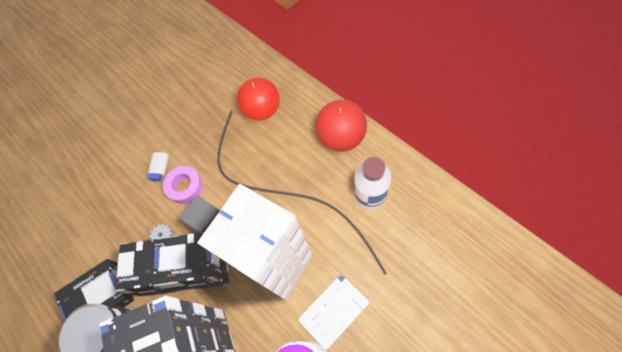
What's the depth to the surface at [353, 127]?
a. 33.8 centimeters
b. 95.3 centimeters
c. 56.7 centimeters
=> c. 56.7 centimeters
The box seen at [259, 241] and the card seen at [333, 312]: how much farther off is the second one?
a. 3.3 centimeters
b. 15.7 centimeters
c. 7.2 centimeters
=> b. 15.7 centimeters
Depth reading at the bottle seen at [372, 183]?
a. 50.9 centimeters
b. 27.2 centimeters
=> a. 50.9 centimeters
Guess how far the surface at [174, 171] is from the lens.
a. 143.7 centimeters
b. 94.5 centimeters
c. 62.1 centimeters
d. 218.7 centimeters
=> c. 62.1 centimeters
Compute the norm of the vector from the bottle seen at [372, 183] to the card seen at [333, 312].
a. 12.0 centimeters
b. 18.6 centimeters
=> b. 18.6 centimeters
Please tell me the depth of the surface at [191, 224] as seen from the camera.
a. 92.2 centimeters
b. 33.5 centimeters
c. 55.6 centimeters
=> c. 55.6 centimeters
